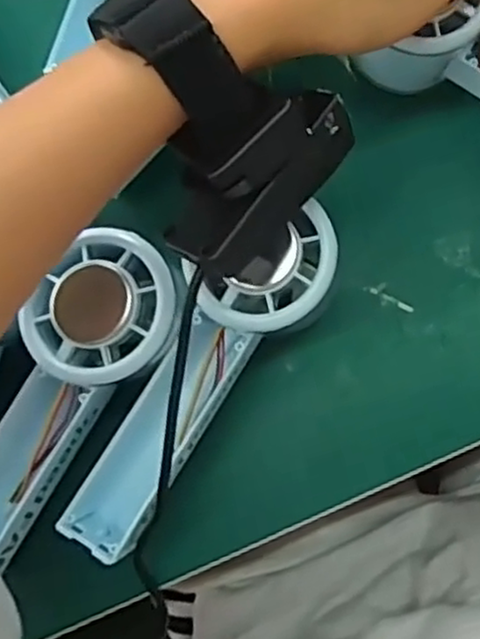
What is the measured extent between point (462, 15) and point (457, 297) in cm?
12.2

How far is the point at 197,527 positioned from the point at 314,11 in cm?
21.3

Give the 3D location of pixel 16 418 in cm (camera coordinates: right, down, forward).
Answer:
(-8.5, 3.7, 29.9)

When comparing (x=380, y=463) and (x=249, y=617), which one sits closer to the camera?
(x=380, y=463)

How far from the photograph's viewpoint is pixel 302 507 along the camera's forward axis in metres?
0.311

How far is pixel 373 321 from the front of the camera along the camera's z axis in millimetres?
311

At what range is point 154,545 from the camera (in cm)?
31.0

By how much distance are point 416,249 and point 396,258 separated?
0.033ft

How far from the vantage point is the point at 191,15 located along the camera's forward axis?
0.642 ft

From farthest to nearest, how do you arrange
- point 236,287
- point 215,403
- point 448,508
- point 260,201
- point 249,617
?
point 249,617
point 448,508
point 215,403
point 236,287
point 260,201

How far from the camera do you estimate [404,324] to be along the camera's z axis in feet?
1.011

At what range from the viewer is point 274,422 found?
31.6cm

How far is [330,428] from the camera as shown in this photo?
313 millimetres

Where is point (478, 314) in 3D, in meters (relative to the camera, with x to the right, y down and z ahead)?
(0.106, -0.002, 0.301)

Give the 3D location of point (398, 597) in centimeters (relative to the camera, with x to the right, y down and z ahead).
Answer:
(9.0, 15.1, 40.3)

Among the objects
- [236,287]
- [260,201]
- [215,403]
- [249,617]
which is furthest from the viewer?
[249,617]

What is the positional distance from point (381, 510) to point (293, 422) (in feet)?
0.559

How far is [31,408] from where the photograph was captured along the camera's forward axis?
30.0cm

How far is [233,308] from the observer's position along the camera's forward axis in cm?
26.6

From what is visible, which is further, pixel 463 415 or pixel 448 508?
pixel 448 508
